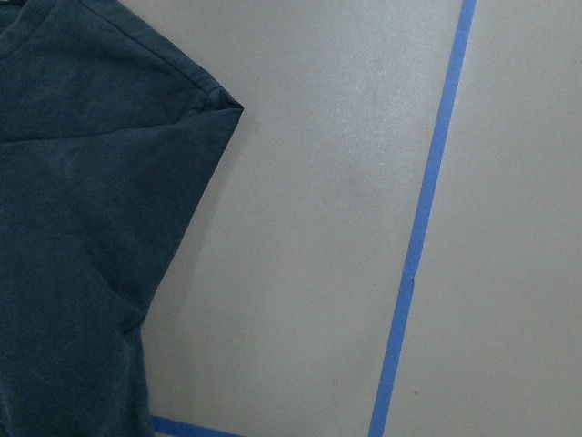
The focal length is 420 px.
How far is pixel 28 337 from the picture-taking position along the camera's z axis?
0.26 m

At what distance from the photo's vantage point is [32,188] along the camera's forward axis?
0.28 m

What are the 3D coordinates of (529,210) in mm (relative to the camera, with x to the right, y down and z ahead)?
(169, -5, 298)

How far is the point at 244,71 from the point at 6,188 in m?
0.18

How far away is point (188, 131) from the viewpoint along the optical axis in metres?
0.29

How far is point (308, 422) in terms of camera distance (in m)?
0.27

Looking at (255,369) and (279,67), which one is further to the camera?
(279,67)

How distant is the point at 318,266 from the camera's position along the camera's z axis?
286 millimetres

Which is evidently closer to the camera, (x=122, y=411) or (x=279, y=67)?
(x=122, y=411)

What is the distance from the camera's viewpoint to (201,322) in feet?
0.91

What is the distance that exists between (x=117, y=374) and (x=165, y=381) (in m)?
0.03

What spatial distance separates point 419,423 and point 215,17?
31.4 cm

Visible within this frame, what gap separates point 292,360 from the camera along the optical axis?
0.911 feet

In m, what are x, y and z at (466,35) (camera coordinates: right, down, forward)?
(0.129, -0.135, 0.311)

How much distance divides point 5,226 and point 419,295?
27.7 cm

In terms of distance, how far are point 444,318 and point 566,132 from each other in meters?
0.16

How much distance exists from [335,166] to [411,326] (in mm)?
121

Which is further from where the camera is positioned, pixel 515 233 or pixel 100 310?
pixel 515 233

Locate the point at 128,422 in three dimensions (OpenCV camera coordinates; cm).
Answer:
(-10.1, 12.7, 25.8)

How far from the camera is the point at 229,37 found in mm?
301

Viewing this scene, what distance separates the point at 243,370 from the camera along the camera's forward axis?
27.5cm
